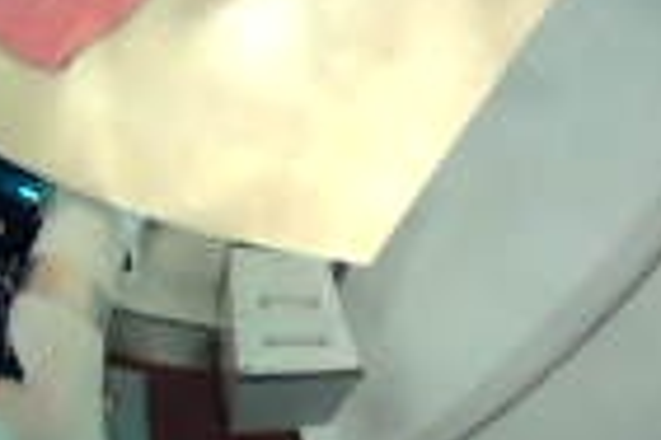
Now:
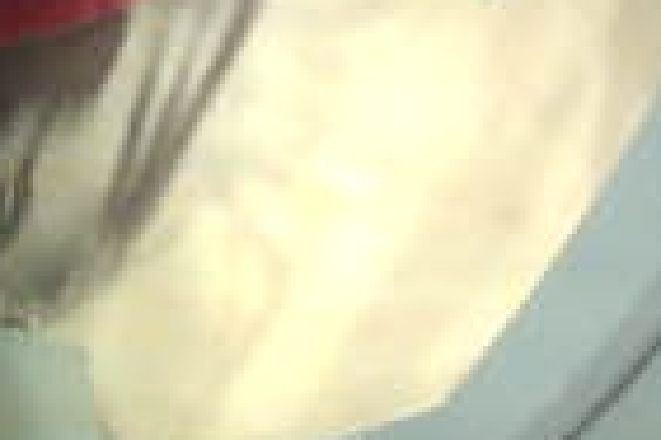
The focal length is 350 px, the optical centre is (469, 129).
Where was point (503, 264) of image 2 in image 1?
[393, 103]
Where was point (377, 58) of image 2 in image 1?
out of view
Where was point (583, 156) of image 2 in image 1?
[462, 19]
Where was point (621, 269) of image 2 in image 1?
[603, 207]
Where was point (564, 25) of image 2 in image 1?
out of view
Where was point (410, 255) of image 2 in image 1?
[293, 54]
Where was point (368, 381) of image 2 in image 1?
[278, 180]
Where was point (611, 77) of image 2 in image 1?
out of view
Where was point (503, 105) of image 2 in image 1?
out of view
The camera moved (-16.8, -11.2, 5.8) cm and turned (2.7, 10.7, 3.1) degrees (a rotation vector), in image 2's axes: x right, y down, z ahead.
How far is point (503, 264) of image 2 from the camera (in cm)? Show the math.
Same point in image 1: (393, 103)
Lens distortion: small
Without the rotation = (393, 103) rotated by (-2.7, -10.7, -3.1) degrees = (320, 125)
Shift in x = 320 - 503 = -183 px
Pixels from centre = 320 - 469 = -149 px
Depth = (focal length · move right - pixels from centre · move ahead) / shift = (350 · (-16.8) - (-149) · 5.8) / (-183) = (-5880 - (-864.2)) / (-183) = -5015.8 / (-183) = 27.4 cm
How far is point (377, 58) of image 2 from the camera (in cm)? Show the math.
Same point in image 1: out of view, so can't triangulate
Depth by eye ≈ 12.5 cm
